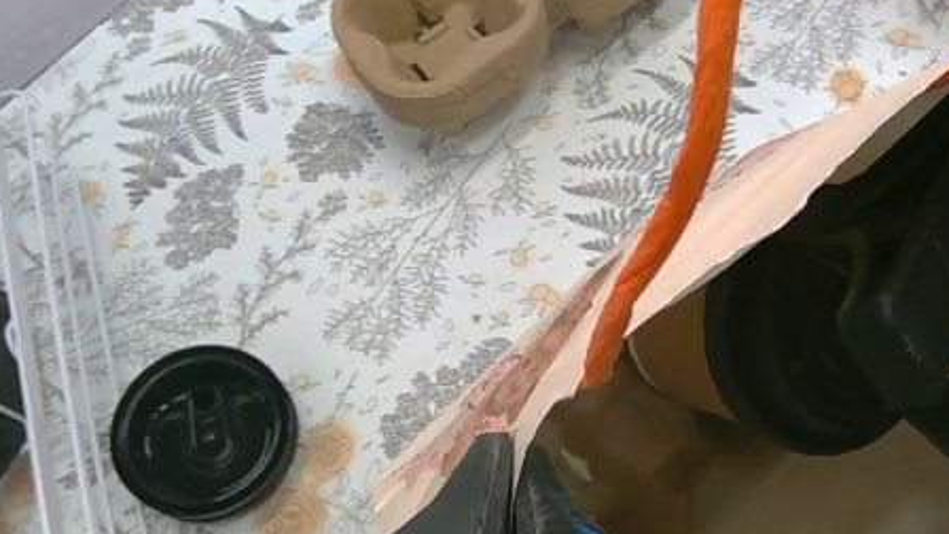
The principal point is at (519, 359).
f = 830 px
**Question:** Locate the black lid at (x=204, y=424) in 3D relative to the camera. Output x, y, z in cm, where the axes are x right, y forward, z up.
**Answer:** (-16.4, 43.3, -3.4)

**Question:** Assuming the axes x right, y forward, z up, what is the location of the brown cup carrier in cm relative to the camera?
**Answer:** (-4.4, 48.8, 19.9)

